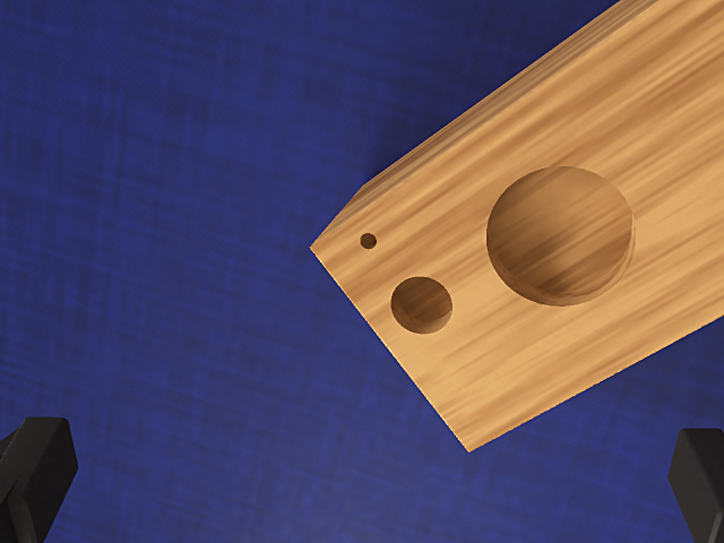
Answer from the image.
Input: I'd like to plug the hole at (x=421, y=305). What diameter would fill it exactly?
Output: about 0.016 m
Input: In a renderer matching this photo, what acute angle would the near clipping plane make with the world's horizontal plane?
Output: about 24 degrees
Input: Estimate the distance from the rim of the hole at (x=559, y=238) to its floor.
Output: about 0.011 m
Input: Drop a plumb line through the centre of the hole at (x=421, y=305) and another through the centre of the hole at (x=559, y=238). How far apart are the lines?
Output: about 0.039 m
